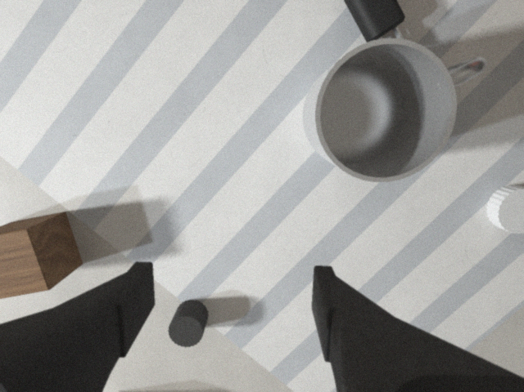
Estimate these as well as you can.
the charger at <376, 17> camera depth (centimetres):
24.1
camera depth of the spot at pixel <223, 82> (centimetres):
27.3
3D distance between the spot at pixel <448, 171> and the block at <36, 254> (centimetres):
32.9
